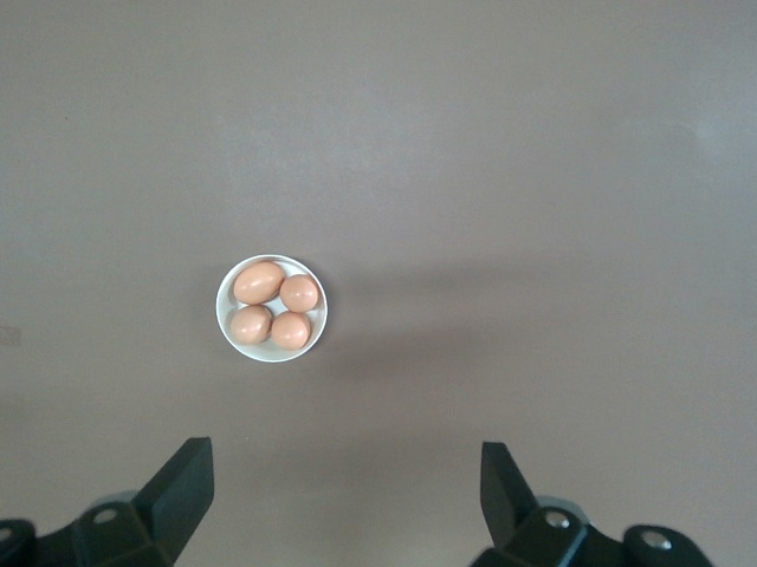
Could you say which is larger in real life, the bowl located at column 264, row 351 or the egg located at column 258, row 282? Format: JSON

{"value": "bowl"}

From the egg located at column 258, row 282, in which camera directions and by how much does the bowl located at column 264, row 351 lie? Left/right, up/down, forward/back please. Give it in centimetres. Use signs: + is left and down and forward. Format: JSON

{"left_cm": 0, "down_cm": 8, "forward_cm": 1}

